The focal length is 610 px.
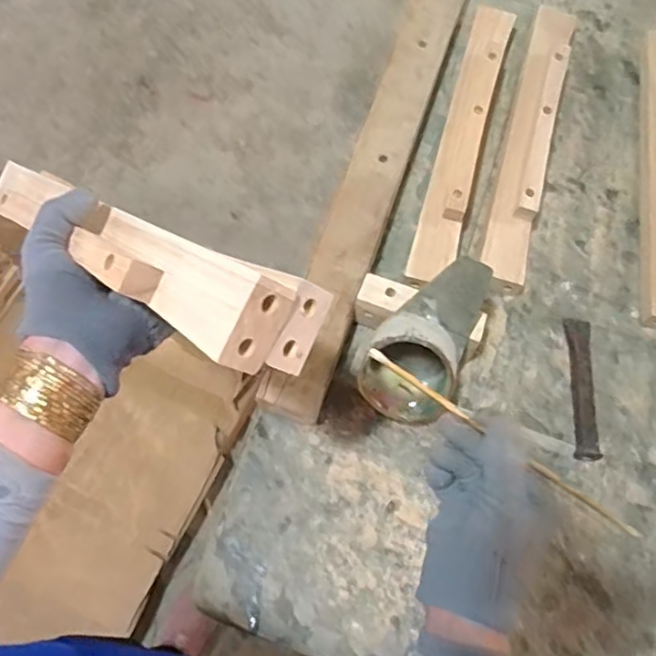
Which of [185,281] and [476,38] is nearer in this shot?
[185,281]

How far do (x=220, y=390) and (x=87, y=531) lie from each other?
1.199 ft

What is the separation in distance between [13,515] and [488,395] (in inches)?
16.53

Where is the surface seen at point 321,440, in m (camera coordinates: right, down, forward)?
(-0.006, 0.106, 0.574)

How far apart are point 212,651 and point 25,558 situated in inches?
15.47

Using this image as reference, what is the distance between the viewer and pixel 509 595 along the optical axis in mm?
331

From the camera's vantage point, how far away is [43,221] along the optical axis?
0.37m

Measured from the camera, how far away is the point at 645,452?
0.57m

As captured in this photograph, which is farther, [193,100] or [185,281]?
[193,100]

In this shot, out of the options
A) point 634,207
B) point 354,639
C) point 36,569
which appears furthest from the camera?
point 36,569

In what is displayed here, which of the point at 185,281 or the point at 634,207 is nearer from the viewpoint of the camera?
the point at 185,281

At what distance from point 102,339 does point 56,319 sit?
2.7 centimetres

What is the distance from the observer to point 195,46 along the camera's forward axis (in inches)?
72.88

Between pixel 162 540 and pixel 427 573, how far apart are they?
2.962 ft

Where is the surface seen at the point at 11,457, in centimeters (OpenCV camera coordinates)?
(-16.9, 6.9, 32.7)

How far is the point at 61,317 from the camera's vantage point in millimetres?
349

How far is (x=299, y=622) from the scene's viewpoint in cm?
51.7

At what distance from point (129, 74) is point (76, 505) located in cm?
123.4

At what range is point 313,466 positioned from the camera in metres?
0.57

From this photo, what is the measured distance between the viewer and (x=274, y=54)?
5.940 feet

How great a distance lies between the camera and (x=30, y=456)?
333 mm

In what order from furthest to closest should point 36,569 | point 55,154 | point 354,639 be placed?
point 55,154 > point 36,569 > point 354,639

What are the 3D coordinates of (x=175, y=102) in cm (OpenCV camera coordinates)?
(-43.2, -63.8, 173.3)
